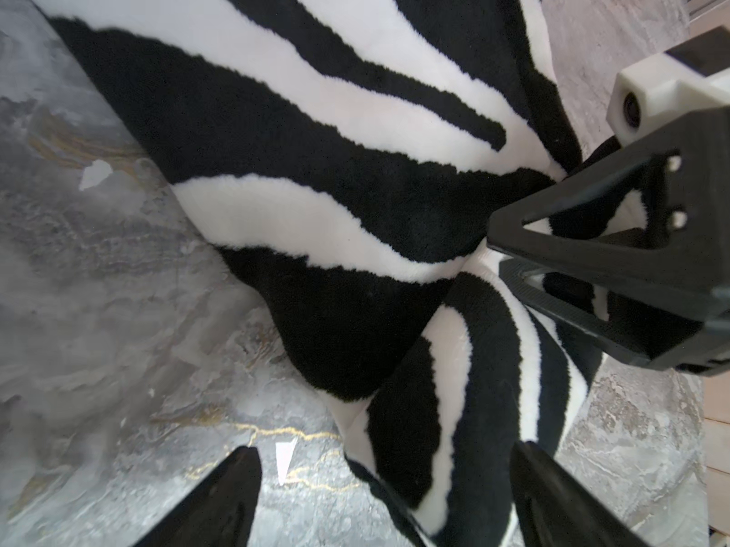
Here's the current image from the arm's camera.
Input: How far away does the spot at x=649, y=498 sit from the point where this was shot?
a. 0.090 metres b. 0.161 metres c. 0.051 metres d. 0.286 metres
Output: d
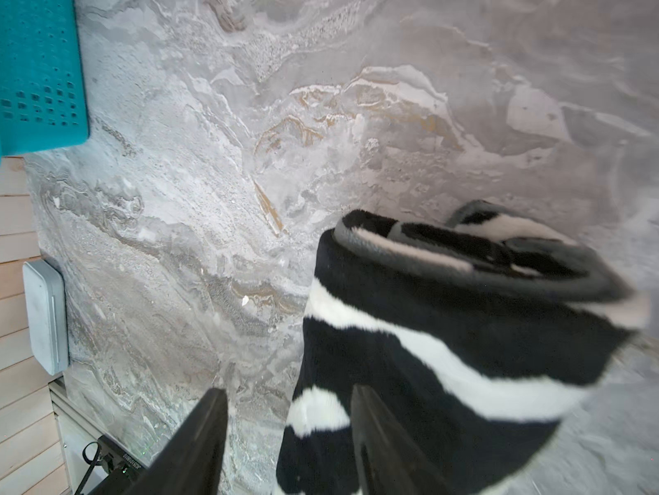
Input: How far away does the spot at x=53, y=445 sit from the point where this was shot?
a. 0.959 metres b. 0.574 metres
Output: b
